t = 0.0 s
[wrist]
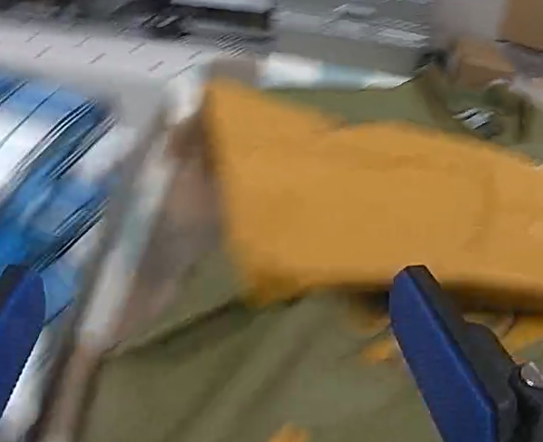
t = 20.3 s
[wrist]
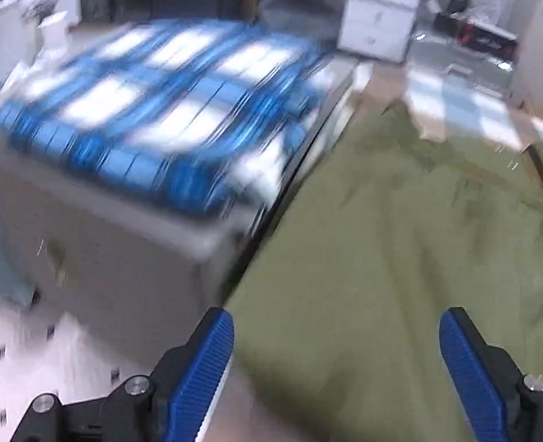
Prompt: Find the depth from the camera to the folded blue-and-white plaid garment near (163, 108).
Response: 21.7 cm

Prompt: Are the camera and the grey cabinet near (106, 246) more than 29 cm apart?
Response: no

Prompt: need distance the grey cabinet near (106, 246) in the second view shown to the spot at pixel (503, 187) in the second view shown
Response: 33.4 cm

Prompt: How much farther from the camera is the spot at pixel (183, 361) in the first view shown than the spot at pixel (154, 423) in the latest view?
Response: 16.3 cm

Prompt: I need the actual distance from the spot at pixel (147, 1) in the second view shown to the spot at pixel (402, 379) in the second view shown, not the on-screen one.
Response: 235.4 cm

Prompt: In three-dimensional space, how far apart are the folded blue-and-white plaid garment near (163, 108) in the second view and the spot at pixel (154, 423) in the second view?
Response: 19.6 cm

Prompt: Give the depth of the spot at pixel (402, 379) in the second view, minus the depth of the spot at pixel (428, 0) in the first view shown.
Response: -119.1 cm

